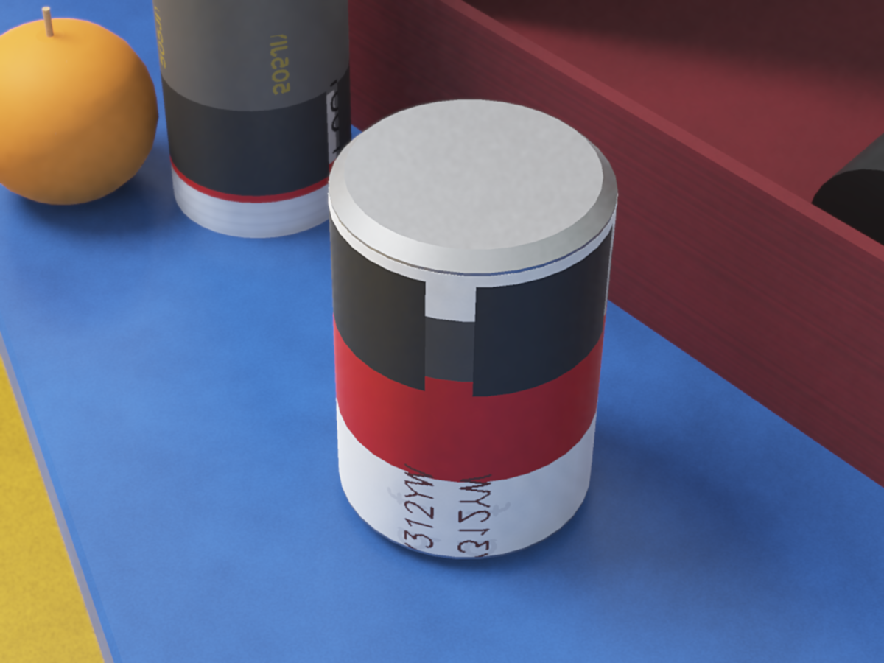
Input: need width of the can
In inches, please.
Output: 2.8 inches.
Input: How far from the camera would you say the can is (inches)?
Output: 16.4 inches.
Input: Please tell me how long the can is. In inches, please.
Output: 5.0 inches.
